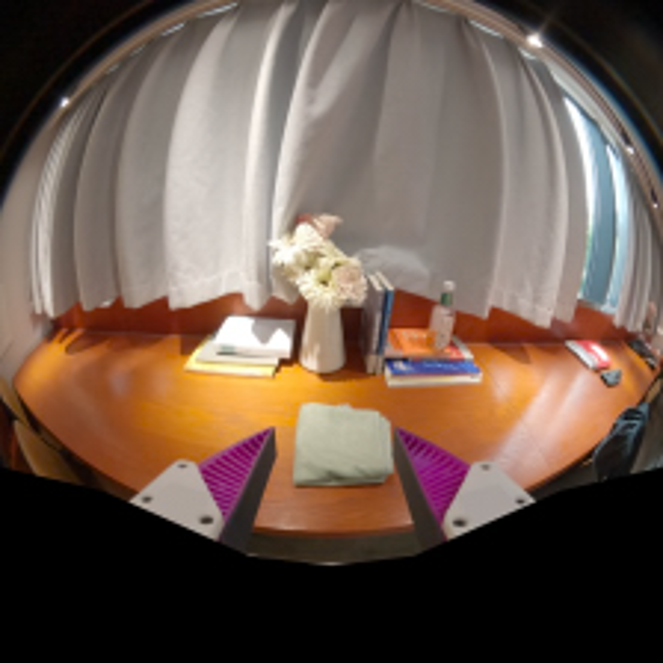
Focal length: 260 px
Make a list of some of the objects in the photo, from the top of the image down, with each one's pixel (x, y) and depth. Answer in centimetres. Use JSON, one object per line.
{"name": "upright book", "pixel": [371, 315], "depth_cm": 66.3}
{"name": "clear plastic bottle", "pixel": [442, 321], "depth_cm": 67.2}
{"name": "white book", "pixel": [238, 335], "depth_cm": 71.5}
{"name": "orange book", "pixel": [401, 341], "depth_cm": 75.2}
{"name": "white vase", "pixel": [324, 350], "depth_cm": 67.5}
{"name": "blue book", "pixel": [395, 365], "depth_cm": 68.9}
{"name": "yellow book", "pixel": [223, 368], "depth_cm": 66.7}
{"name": "folded green cloth", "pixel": [335, 445], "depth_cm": 47.1}

